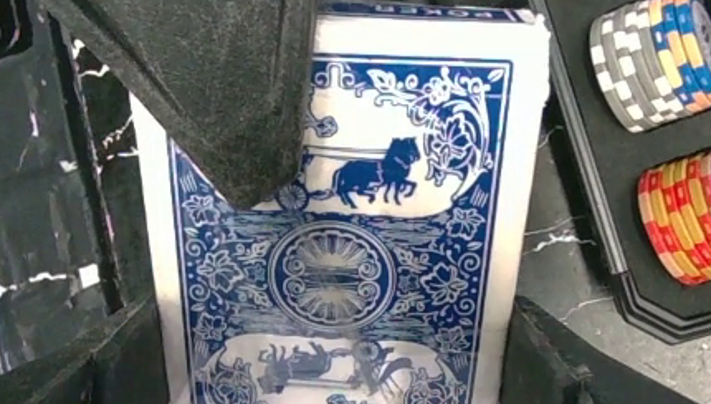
Tell me if the spot at (625,298) is farther away than the spot at (495,103).
(A) No
(B) Yes

B

Next: the spot at (663,15) or the blue card deck located at (349,250), which is closer to the camera?
(A) the spot at (663,15)
(B) the blue card deck located at (349,250)

B

depth from camera for the spot at (245,292)
(A) 0.034 m
(B) 0.127 m
(C) 0.065 m

B

